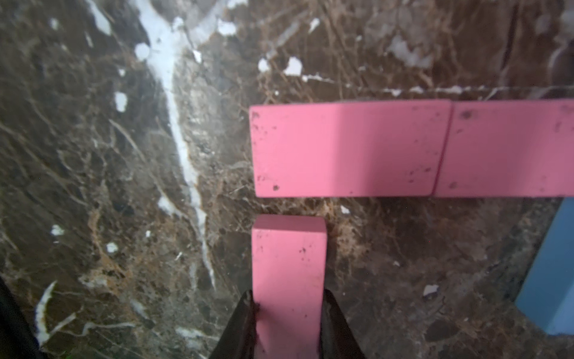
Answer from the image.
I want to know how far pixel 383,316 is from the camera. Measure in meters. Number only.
0.106
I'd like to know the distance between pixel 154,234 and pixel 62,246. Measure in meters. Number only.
0.049
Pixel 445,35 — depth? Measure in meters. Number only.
0.065
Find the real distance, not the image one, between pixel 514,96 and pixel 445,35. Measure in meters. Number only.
0.033
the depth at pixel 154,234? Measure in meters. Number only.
0.095
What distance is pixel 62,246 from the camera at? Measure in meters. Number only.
0.099
